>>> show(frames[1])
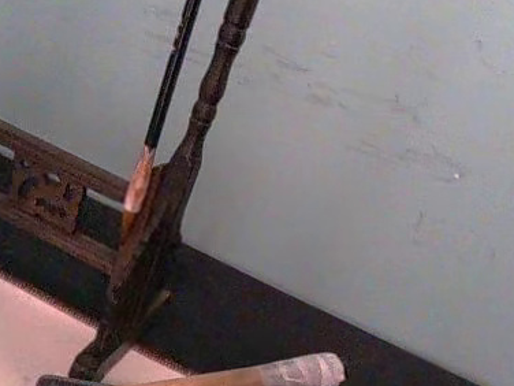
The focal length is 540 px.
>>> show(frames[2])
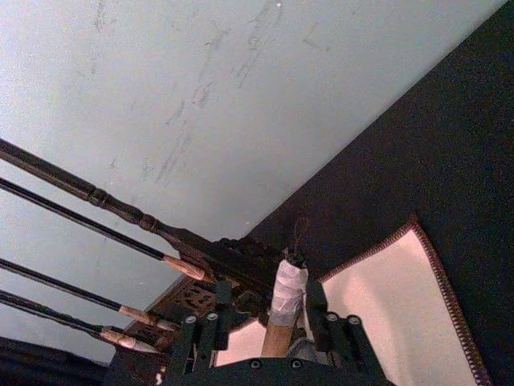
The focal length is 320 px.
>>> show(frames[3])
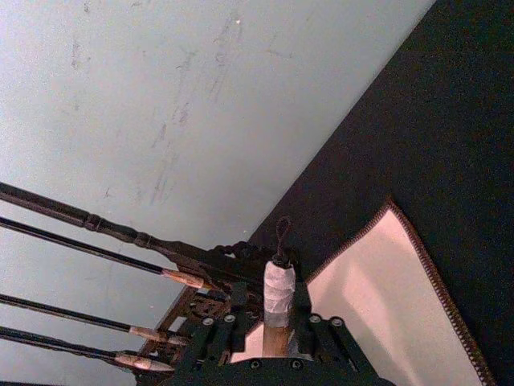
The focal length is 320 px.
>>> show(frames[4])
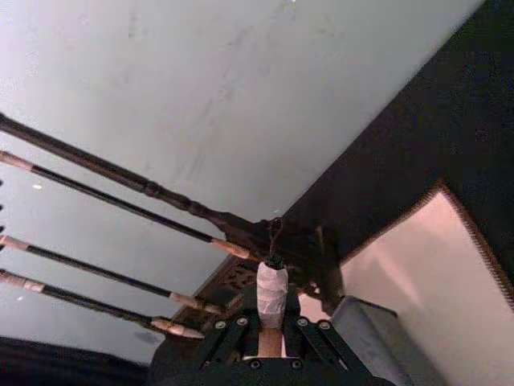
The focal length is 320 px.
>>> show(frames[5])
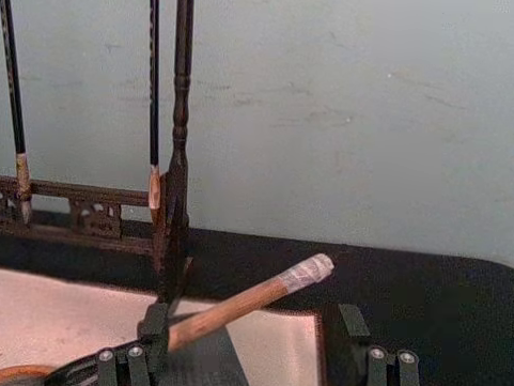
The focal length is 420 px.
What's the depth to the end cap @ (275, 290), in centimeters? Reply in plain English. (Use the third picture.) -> 14.0 centimetres from the camera.
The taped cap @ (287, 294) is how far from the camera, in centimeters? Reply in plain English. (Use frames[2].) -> Depth: 14.3 centimetres.
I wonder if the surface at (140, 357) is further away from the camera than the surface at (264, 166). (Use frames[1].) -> No.
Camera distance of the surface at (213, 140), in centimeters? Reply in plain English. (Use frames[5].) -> The camera is 50.9 centimetres from the surface at (213, 140).
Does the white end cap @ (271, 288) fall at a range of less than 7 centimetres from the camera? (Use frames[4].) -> No.
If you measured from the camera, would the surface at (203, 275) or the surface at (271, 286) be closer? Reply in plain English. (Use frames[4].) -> It's the surface at (271, 286).
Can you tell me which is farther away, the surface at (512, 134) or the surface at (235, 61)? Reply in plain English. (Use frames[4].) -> Probably the surface at (235, 61).
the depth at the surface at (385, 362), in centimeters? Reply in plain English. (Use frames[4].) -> Depth: 18.6 centimetres.
